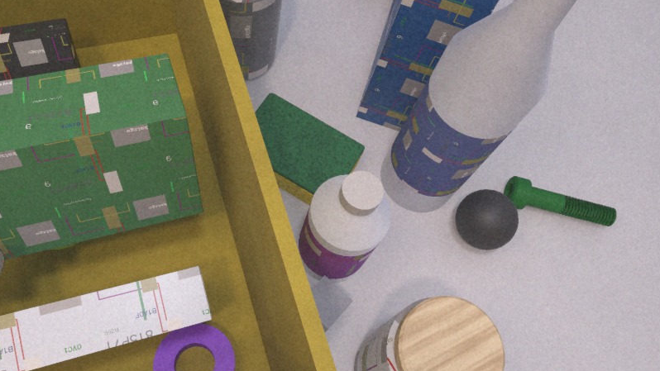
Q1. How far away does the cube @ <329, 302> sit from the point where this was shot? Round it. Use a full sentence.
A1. Looking through the camera, the cube @ <329, 302> is about 48 centimetres away.

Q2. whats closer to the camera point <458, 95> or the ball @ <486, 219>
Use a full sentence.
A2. Between point <458, 95> and the ball @ <486, 219>, the one closer to the camera is point <458, 95>.

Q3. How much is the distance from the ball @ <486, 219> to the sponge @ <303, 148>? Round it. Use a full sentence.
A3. distance from the ball @ <486, 219> to the sponge @ <303, 148> is roughly 18 centimetres

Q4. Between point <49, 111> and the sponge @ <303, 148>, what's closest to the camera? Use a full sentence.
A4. Out of point <49, 111> and the sponge @ <303, 148>, closest to the camera is point <49, 111>.

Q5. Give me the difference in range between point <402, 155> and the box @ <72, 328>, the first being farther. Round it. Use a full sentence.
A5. Compared with the box @ <72, 328>, point <402, 155> is farther from the lens by 14 centimetres.

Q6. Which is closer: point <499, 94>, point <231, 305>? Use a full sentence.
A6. Depth-wise, of point <499, 94> and point <231, 305>, the nearer is point <499, 94>.

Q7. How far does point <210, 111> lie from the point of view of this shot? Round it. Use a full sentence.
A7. In camera coordinates, point <210, 111> has a depth of 46 centimetres.

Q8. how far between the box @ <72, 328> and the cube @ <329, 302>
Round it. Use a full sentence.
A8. Taking depth into account, the box @ <72, 328> and the cube @ <329, 302> are 20 centimetres apart.

